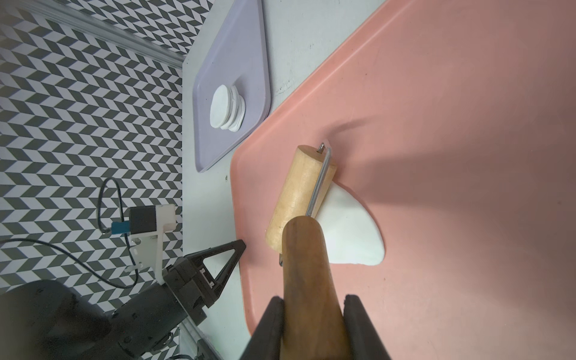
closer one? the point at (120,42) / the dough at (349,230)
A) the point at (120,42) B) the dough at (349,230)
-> B
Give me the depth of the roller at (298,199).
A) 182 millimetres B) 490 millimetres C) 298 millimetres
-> A
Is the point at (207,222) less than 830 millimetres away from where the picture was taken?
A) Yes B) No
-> A
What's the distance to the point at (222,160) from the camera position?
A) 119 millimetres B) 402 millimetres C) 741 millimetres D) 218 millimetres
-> B
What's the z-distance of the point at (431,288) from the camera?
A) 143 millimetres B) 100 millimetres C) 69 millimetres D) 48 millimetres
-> A
